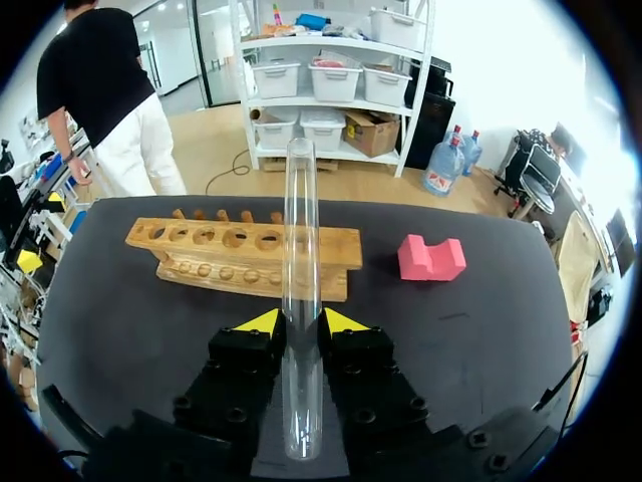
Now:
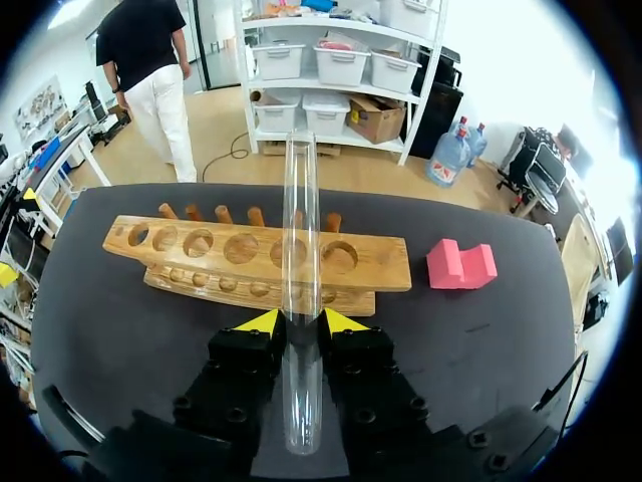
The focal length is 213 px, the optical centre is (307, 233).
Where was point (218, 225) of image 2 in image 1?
[219, 222]
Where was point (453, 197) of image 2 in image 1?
[449, 204]
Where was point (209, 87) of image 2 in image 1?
[210, 104]
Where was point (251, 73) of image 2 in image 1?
[251, 91]
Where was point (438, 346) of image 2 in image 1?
[410, 331]
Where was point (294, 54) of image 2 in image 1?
[290, 73]
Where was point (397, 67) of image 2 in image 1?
[389, 81]
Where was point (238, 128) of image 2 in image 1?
[239, 145]
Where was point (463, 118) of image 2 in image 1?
[457, 127]
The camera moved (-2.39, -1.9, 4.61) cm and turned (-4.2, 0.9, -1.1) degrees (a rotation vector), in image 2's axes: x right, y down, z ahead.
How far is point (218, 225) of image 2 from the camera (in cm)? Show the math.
Match in image 1: (219, 222)
Lens distortion: too large to triangulate
Estimated depth ≈ 13.3 cm
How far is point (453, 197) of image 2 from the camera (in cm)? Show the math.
Match in image 1: (449, 204)
Lens distortion: too large to triangulate
Estimated depth ≈ 133.8 cm
